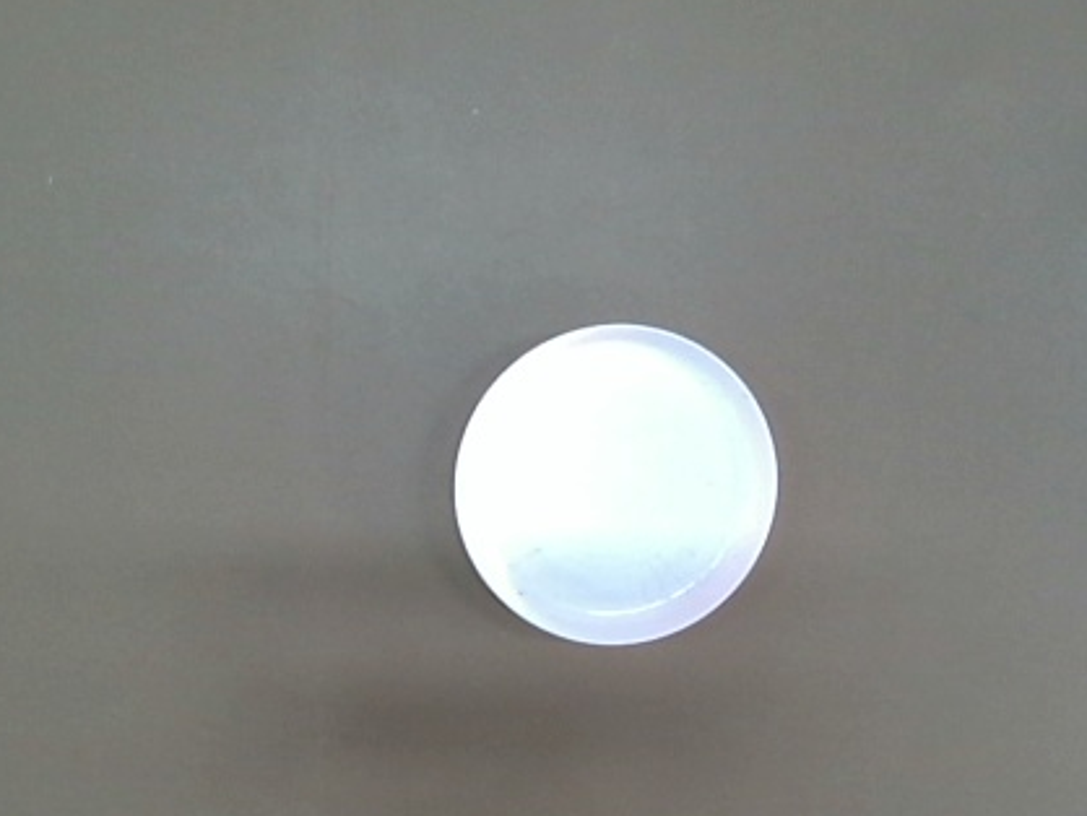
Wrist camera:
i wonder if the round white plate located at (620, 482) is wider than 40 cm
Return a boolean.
False
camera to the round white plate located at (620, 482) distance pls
59.2 cm.
